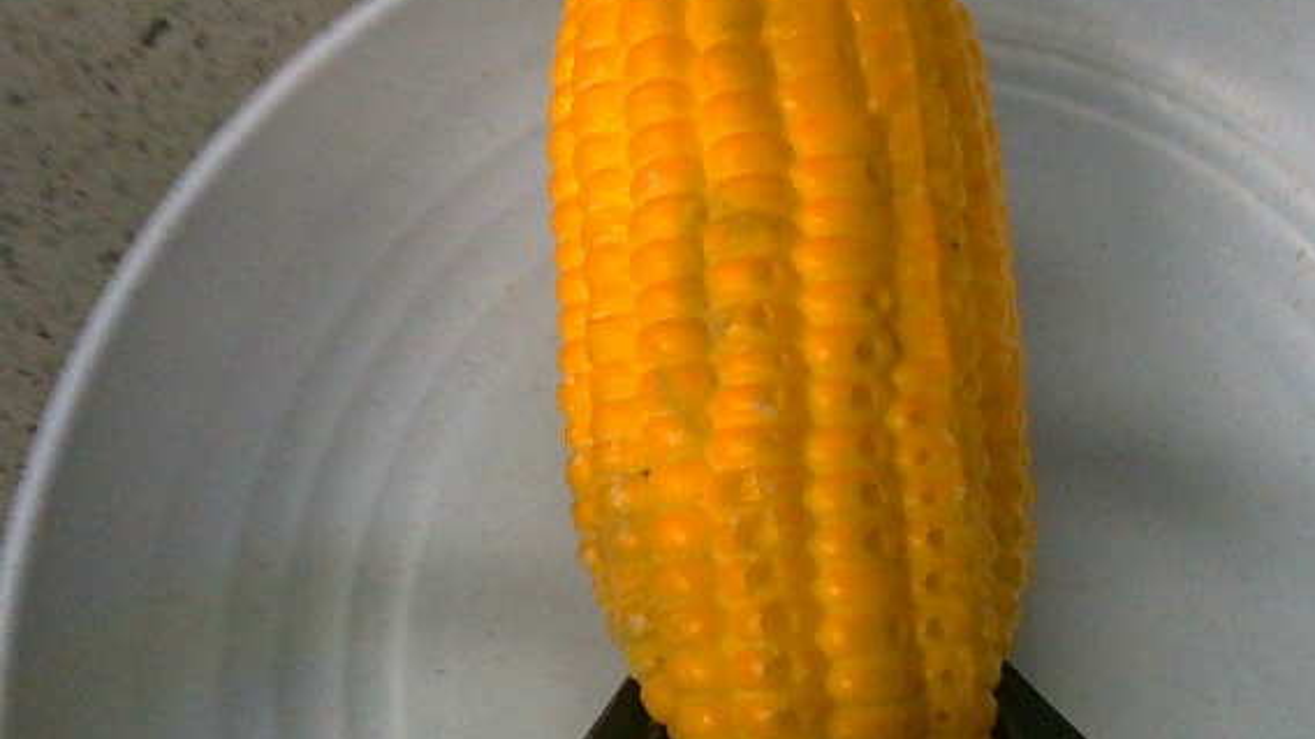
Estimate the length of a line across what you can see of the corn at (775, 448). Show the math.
Real size ~ 4.4 cm
Edge pixels: (570, 457), (1024, 438)
Size in the image = sqrt((1024 - 570)**2 + (457 - 438)**2) = 454 px
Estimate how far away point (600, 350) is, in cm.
8.4
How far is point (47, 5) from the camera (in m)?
0.142
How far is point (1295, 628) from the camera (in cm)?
13.3
